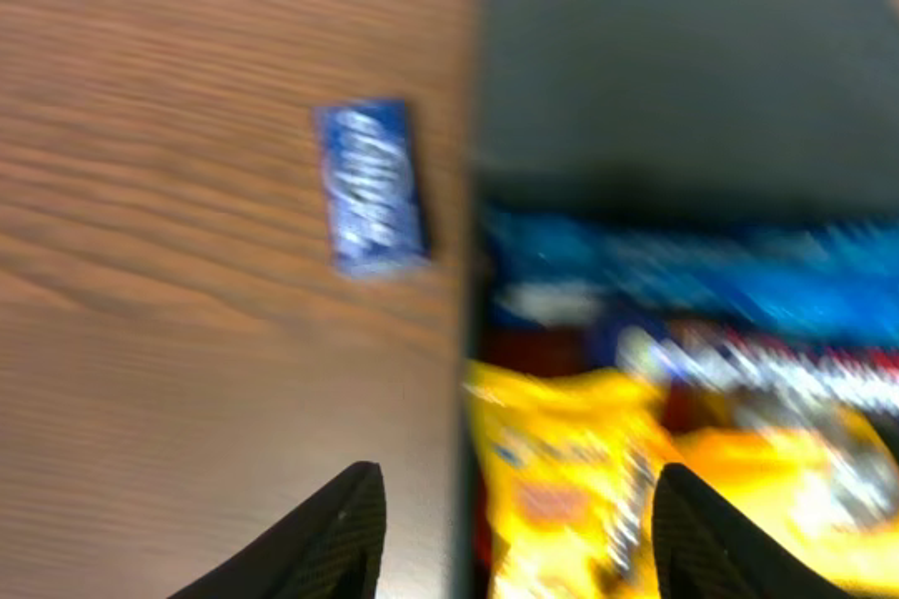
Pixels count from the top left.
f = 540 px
Would a robot that believes the yellow packet at (571,441) is further right than the small blue packet at (368,173) in this view be mistaken?
no
Which way does the yellow packet at (571,441) slide in the picture if it's pulled away from the small blue packet at (368,173), right or left?
right
